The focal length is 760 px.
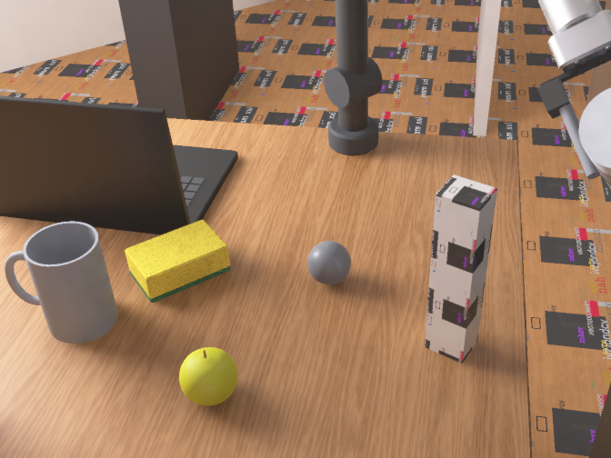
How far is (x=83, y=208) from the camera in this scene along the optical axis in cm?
102.5

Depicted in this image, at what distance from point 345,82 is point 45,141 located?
0.419 m

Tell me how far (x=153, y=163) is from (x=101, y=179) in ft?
0.284

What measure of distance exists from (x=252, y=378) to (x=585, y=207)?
1.808 metres

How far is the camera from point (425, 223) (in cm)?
102.4

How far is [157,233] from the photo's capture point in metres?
1.026

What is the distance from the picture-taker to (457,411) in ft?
2.521

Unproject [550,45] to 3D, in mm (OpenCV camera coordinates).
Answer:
(269, -201, 834)

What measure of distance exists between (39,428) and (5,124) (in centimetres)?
39.0

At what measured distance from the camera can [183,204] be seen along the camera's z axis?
38.39 inches

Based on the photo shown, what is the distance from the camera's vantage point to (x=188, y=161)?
1.154 metres

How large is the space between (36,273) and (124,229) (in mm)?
229

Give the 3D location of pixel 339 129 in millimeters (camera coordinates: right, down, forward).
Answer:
(52, -152, 1166)

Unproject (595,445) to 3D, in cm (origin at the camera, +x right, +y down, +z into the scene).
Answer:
(59.5, 44.5, 155.9)

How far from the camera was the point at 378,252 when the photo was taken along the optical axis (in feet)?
3.211

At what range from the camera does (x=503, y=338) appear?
847 millimetres

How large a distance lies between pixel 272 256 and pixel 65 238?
0.837ft

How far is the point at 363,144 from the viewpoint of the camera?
1.156m
